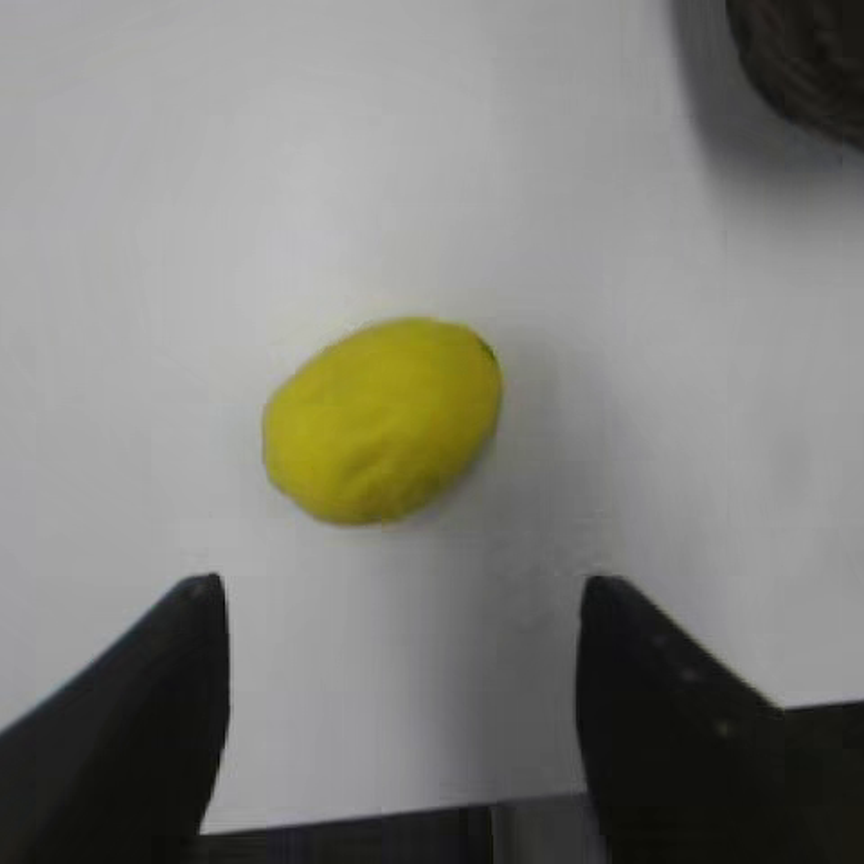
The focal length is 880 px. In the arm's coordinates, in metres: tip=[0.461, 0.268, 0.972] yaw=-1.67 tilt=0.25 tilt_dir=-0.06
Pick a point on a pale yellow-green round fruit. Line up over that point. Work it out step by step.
Pale yellow-green round fruit: at (382, 420)
Where the gripper would land: (401, 451)
Error right in the image: about -0.006 m
Error up in the image: about 0.010 m
Image right, in the arm's axes = (cos(yaw), sin(yaw)) = (cos(-1.67), sin(-1.67)) = (-0.099, -0.995)
Image up, in the arm's axes = (-sin(yaw), cos(yaw)) = (0.995, -0.099)
Move = error right * image right + error up * image up = -0.006 * (-0.099, -0.995) + 0.010 * (0.995, -0.099) = (0.011, 0.005) m
Goal = tip + move = (0.461, 0.268) + (0.011, 0.005) = (0.472, 0.273) m
Distance to move = sqrt(0.011^2 + 0.005^2) = 0.012 m
Lined up already (within 0.02 m)? 0.012 < 0.02, so yes
